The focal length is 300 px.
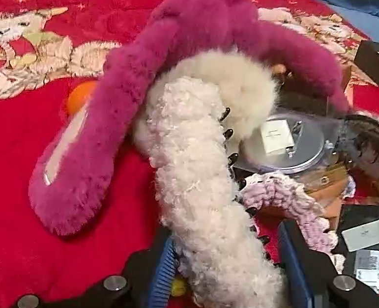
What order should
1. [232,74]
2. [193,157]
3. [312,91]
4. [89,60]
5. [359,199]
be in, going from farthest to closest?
[89,60], [312,91], [359,199], [232,74], [193,157]

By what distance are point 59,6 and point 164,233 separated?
465mm

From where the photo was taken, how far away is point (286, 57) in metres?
0.221

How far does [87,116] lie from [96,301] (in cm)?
10.3

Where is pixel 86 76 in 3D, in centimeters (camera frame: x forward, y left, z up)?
(27.4, 10.1, 7.5)

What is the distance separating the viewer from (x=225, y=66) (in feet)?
0.535

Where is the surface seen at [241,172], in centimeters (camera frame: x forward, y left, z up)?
(17.3, -3.0, -1.1)

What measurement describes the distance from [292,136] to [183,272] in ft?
0.383

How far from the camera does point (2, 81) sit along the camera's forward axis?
0.246 metres

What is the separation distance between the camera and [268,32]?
205 millimetres

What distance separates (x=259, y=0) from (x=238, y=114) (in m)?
0.516

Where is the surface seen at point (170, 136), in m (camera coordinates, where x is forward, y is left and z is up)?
(0.112, 0.007, 0.007)

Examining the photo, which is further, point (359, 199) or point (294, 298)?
point (359, 199)

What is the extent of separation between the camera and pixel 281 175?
0.161 meters

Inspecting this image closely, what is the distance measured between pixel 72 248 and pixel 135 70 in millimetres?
105

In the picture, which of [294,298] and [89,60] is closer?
[294,298]

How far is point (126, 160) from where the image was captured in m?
0.198

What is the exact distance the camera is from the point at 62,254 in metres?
0.144

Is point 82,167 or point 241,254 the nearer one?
point 241,254

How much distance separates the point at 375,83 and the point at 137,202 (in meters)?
0.372

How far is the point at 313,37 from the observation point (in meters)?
0.454

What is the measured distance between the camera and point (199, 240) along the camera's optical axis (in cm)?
9.5

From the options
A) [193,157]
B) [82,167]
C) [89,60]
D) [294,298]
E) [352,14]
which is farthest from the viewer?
[352,14]
